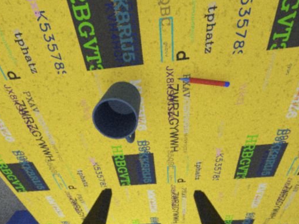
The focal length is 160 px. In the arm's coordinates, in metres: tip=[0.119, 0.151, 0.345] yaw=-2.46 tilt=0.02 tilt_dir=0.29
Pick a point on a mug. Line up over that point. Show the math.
Mug: pixel (118, 113)
Going straight down, the gripper lands at: (150, 93)
Error right in the image ≈ -0.075 m
Error up in the image ≈ -0.049 m
Image right, in the arm's axes = (cos(yaw), sin(yaw)) = (cos(-2.46), sin(-2.46)) = (-0.777, -0.630)
Image up, in the arm's axes = (-sin(yaw), cos(yaw)) = (0.630, -0.777)
Move = error right × image right + error up × image up = -0.075 × (-0.777, -0.630) + (-0.049) × (0.630, -0.777) = (0.027, 0.085) m
Target = tip + move = (0.119, 0.151) + (0.027, 0.085) = (0.146, 0.236) m
Distance to move = √(0.027² + 0.085²) = 0.089 m
Lined up already (within 0.02 m)? 0.089 ≥ 0.02, so no
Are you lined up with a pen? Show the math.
Pen: pixel (205, 82)
Going straight down, the gripper lands at: (150, 93)
Error right in the image ≈ 0.113 m
Error up in the image ≈ 0.030 m
Image right, in the arm's axes = (cos(yaw), sin(yaw)) = (cos(-2.46), sin(-2.46)) = (-0.777, -0.630)
Image up, in the arm's axes = (-sin(yaw), cos(yaw)) = (0.630, -0.777)
Move = error right × image right + error up × image up = 0.113 × (-0.777, -0.630) + 0.030 × (0.630, -0.777) = (-0.069, -0.095) m
Target = tip + move = (0.119, 0.151) + (-0.069, -0.095) = (0.050, 0.056) m
Distance to move = √((-0.069)² + (-0.095)²) = 0.117 m
Lined up (within 0.02 m)? 0.117 ≥ 0.02, so no
